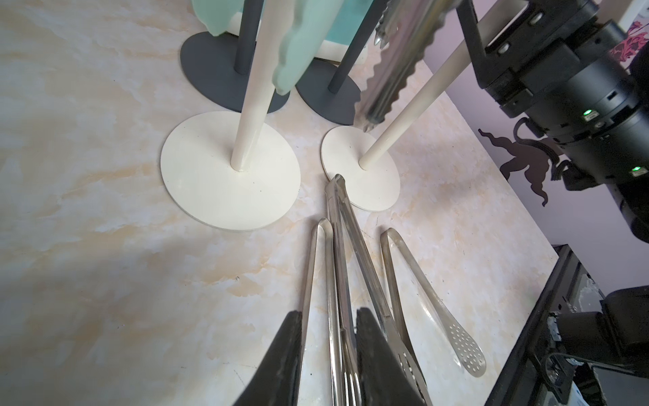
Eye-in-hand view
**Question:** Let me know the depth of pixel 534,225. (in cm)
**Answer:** approximately 55.2 cm

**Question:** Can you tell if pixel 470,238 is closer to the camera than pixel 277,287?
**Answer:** nope

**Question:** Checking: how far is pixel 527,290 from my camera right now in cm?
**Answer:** approximately 41.0 cm

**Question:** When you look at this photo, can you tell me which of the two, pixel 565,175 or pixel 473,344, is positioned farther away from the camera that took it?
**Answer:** pixel 473,344

